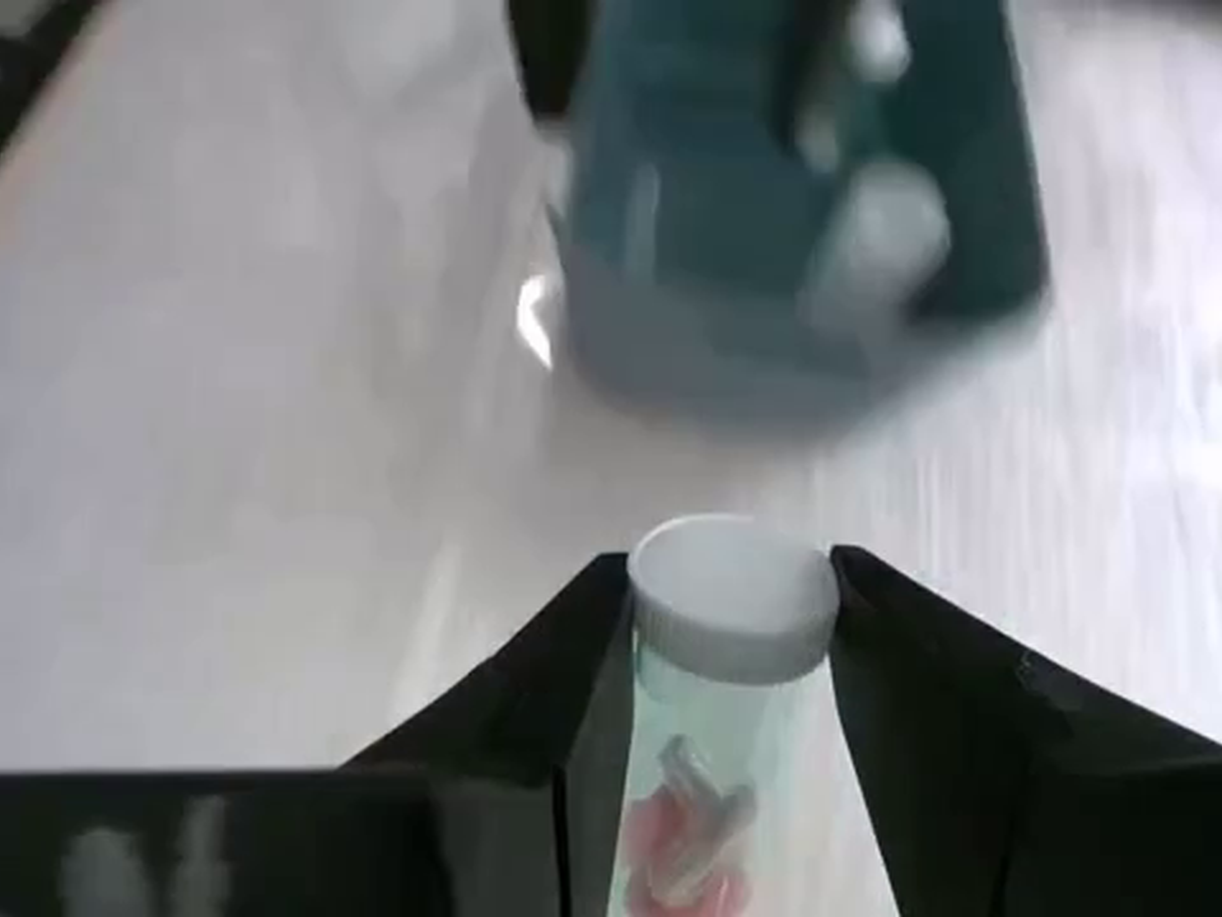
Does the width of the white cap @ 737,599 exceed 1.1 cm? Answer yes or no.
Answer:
Yes.
